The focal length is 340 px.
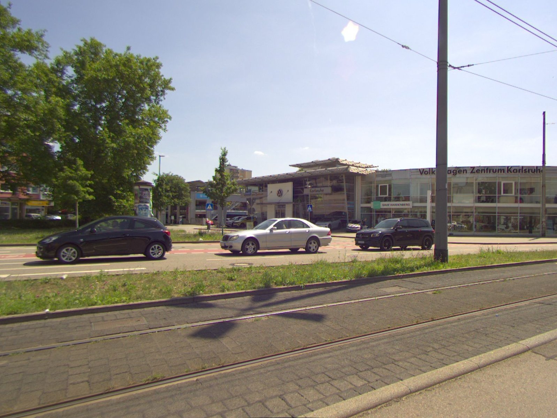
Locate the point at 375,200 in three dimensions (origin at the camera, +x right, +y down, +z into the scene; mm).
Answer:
(11943, -1038, 41998)

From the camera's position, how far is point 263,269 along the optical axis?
8.18 meters

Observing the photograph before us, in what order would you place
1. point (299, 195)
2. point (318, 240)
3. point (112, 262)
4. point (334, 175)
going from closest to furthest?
1. point (112, 262)
2. point (318, 240)
3. point (334, 175)
4. point (299, 195)

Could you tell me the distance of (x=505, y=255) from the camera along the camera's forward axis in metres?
11.7

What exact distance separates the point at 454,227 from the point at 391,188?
9093mm

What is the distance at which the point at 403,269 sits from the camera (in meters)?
8.70

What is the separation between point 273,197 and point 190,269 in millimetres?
43163

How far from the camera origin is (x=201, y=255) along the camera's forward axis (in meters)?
12.6

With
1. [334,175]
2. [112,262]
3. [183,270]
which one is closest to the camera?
[183,270]

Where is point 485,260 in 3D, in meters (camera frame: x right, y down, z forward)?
(6.54, 1.56, 10.65)

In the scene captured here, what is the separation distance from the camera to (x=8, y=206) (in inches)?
2034

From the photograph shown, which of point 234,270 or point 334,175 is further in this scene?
point 334,175

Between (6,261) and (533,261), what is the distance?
55.2 feet

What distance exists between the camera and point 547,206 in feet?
122

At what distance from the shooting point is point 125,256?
1203cm

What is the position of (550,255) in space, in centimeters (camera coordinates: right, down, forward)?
(1011, 167, 1248)

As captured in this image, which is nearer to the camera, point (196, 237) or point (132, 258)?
point (132, 258)

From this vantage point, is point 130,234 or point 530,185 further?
point 530,185

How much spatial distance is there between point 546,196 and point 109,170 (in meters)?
47.2

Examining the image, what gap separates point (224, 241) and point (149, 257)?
116 inches

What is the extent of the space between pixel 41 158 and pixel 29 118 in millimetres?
3187

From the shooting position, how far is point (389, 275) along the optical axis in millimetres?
8236

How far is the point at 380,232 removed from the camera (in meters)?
16.8
